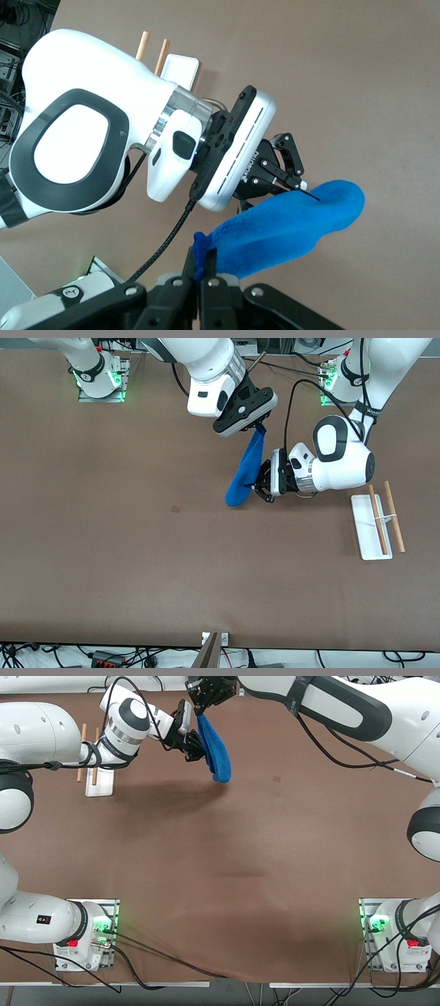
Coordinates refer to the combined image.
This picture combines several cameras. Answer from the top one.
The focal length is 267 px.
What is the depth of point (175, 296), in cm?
10.8
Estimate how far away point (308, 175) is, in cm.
55.3
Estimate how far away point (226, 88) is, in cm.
65.3
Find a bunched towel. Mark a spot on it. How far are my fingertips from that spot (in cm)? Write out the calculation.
Where the fingertips would meet: pixel (203, 263), depth: about 16.4 cm
Bunched towel: pixel (288, 227), depth: about 19.0 cm
Forward = object depth - fingertip depth = 19.0 - 16.4 = 2.6 cm
Right of the fingertips: about 5.9 cm
Down from the fingertips: about -1.5 cm
Distance = sqrt(forward^2 + right^2 + down^2) = sqrt(2.6^2 + 5.9^2 + (-1.5)^2) = 6.6 cm
